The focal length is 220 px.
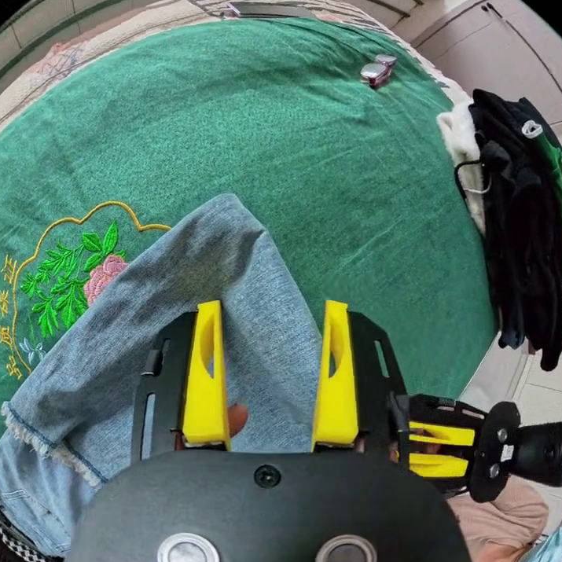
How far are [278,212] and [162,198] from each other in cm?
11.3

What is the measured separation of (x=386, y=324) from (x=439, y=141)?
383 mm

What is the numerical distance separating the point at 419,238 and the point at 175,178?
1.030 feet

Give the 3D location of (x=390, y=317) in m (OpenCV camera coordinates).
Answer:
(0.136, 0.042, 0.254)

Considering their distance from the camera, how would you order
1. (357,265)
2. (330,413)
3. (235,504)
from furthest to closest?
(357,265) > (330,413) > (235,504)

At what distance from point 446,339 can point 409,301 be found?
113 millimetres

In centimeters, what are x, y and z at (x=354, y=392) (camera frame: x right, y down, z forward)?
(2.7, 4.0, 7.2)

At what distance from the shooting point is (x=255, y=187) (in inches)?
8.31

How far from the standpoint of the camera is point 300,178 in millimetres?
226

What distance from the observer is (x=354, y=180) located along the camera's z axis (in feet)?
0.818

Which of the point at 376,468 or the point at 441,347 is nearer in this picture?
the point at 376,468

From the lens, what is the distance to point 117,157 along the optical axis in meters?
0.173

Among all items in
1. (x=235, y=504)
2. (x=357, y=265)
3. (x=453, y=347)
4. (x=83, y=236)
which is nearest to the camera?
(x=235, y=504)

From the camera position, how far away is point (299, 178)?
0.225m

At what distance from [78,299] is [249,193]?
0.648 ft

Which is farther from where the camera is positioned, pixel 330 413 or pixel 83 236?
pixel 83 236

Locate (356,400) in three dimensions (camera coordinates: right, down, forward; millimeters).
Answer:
(28, 42, 69)

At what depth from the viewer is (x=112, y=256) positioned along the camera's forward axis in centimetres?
17.0

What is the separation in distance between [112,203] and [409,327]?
374 millimetres

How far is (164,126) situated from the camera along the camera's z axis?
0.187m

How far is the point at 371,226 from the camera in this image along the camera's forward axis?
25.3 centimetres

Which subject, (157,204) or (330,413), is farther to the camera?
(157,204)

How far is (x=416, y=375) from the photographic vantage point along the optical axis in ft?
0.869
